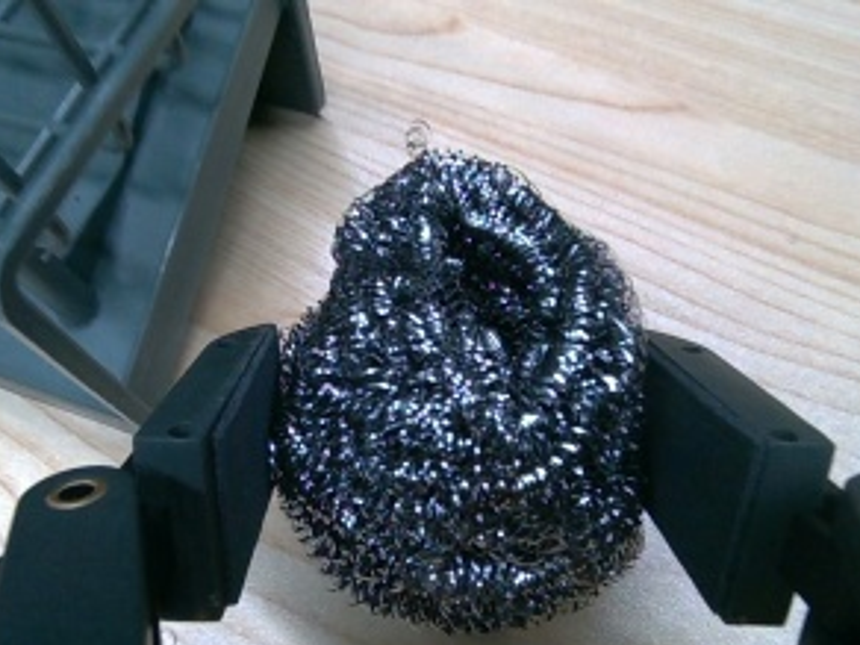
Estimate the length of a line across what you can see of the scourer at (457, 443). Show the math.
Real size ≈ 6.7 cm
Opposite edges: (454, 628), (462, 154)
Size in pixels = √((462 − 454)² + (628 − 154)²) = 474 px
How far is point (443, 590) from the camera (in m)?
0.082
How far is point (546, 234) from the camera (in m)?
0.091
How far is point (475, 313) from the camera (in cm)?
8.9
